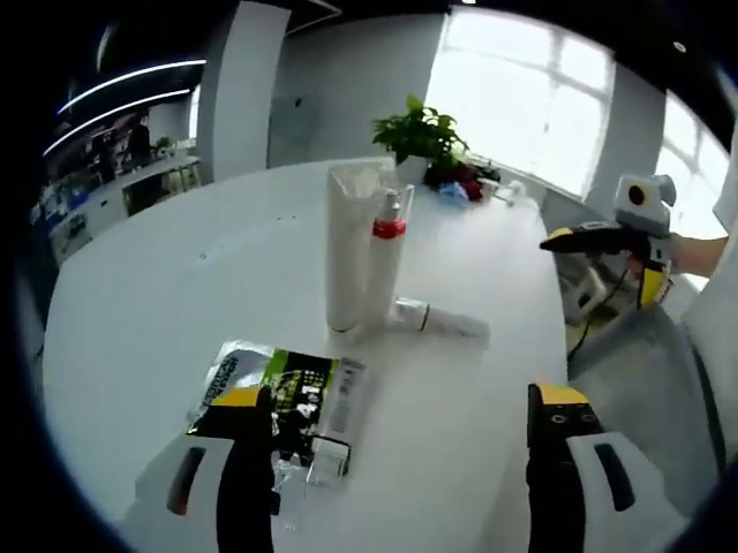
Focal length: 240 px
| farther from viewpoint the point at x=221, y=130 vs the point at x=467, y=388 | The point at x=221, y=130. |
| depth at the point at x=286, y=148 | 2.62 meters. |
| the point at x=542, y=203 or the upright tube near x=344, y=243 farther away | The point at x=542, y=203. |
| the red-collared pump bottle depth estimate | 0.24 meters. |
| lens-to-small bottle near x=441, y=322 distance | 0.28 meters. |
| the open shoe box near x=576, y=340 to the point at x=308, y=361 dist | Not in this picture. |
